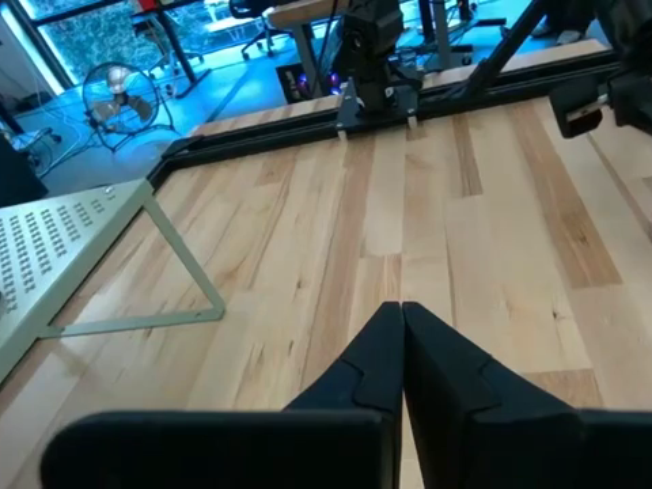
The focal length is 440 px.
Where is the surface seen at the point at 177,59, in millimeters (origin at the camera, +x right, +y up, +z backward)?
(-1519, 1906, -4661)

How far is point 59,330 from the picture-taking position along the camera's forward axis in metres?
0.520

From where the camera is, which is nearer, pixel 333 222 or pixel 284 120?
pixel 333 222

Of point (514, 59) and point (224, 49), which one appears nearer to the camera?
point (514, 59)

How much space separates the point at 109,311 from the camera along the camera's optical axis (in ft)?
1.707

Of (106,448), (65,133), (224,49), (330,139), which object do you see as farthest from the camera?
(224,49)

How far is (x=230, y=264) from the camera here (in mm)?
522

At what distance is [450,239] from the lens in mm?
437

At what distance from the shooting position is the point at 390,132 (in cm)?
67.2

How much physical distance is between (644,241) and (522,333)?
14.7cm

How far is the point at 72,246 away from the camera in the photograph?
0.313m

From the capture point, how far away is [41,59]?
450.8 cm

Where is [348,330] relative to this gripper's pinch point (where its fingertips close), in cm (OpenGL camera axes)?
(0.1, -5.5, -27.7)

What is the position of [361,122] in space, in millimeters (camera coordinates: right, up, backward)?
(56, 187, -676)

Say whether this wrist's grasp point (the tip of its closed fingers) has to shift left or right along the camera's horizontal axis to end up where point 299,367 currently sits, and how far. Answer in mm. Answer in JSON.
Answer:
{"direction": "left", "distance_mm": 41}

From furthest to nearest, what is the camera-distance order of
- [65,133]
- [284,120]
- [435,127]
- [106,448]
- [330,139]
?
[65,133], [284,120], [330,139], [435,127], [106,448]

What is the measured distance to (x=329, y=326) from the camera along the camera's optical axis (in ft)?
1.302

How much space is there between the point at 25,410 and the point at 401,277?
1.236ft

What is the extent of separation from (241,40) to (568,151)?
4.898 meters

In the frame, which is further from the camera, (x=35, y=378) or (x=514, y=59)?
(x=514, y=59)

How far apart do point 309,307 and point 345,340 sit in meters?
0.061

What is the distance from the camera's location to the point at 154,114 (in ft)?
13.700

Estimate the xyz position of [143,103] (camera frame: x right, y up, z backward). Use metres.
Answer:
(-1.653, 1.278, -4.146)

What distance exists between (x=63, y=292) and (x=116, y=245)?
0.381m

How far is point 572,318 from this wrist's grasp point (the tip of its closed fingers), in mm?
277

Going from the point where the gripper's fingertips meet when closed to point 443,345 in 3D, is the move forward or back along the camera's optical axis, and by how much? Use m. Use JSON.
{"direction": "back", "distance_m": 0.030}

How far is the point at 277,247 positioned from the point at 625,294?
35.1cm
